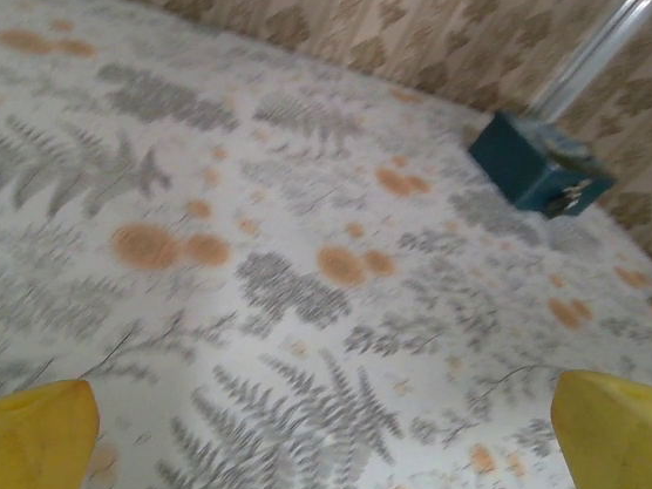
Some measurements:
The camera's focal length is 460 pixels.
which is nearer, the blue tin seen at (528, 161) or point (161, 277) Point (161, 277).
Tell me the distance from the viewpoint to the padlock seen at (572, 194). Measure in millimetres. 616 millimetres.
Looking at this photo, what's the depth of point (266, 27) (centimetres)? 60.9 centimetres.
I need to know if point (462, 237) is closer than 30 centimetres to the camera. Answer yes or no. No.
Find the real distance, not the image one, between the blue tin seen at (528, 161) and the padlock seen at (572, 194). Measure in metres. 0.088 metres.
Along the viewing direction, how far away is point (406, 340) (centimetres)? 33.8 centimetres.
